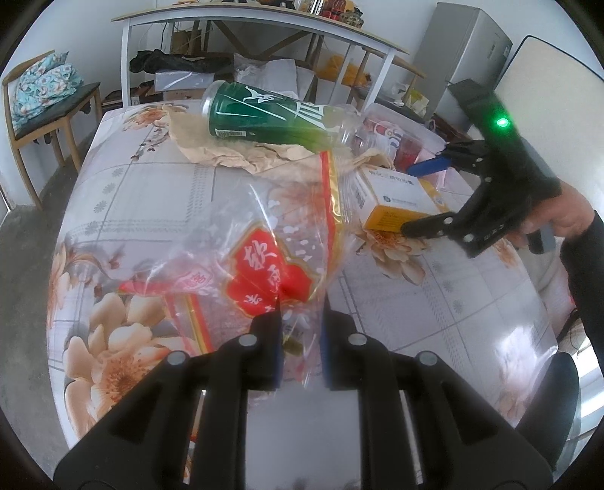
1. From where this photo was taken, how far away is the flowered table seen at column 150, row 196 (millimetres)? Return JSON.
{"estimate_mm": 169}
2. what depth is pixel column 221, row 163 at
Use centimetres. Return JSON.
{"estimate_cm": 21.4}
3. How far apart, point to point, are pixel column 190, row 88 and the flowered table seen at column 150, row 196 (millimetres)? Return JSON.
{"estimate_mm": 1037}
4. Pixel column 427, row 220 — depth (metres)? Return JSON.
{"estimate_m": 0.189}
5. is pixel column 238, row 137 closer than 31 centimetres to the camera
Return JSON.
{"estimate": true}
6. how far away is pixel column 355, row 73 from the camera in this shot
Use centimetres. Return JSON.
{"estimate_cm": 141.0}
